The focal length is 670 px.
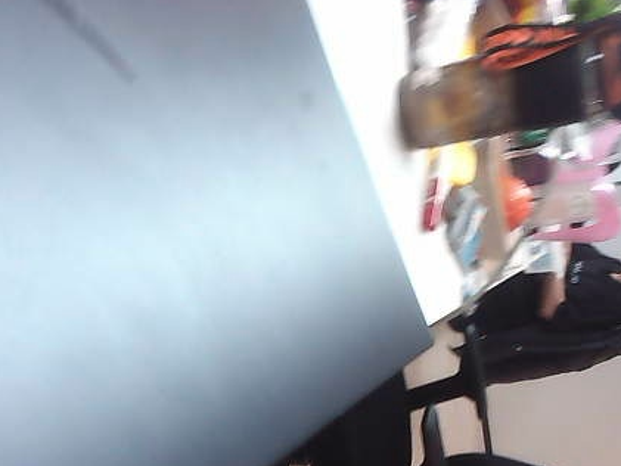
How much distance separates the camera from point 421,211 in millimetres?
714

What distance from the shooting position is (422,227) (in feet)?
2.333

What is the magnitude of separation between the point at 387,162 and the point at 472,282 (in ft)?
0.955

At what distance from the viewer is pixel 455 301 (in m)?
0.813

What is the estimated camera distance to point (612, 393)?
3.076 m

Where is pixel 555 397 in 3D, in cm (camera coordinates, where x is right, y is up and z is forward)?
(114.7, -77.4, 316.6)

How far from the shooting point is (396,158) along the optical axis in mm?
645

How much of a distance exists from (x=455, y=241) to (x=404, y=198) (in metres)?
0.142

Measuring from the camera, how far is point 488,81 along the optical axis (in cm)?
58.1

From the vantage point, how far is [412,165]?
2.267ft

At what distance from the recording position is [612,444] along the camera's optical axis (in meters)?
3.152

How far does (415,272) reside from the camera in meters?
0.649

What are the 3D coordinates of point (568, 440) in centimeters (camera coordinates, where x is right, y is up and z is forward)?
(122.8, -98.9, 321.1)

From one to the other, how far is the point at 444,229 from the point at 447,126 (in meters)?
0.160

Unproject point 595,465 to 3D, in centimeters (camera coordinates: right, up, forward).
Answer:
(135.3, -110.8, 320.9)
